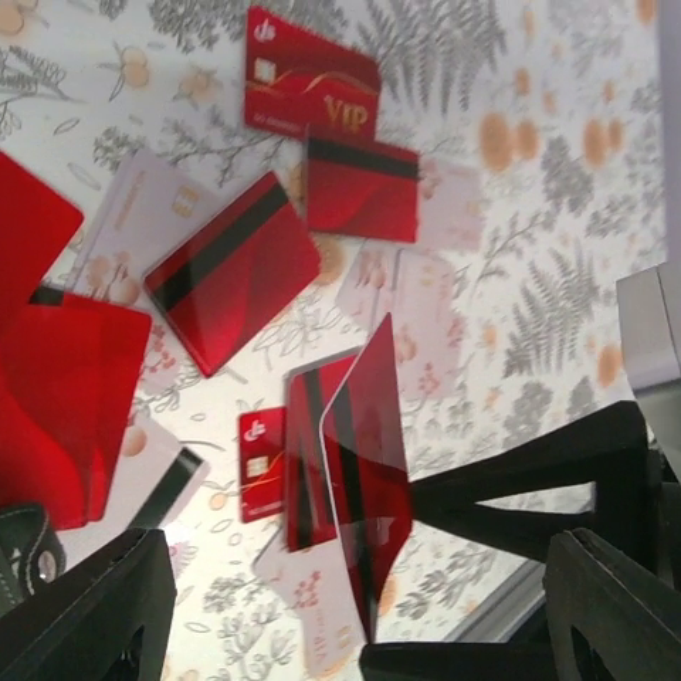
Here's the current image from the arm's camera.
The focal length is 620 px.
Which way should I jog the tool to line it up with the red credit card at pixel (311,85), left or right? Left
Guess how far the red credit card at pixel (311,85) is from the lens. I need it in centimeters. 30.4cm
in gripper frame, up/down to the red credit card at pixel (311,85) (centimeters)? 5.7cm up
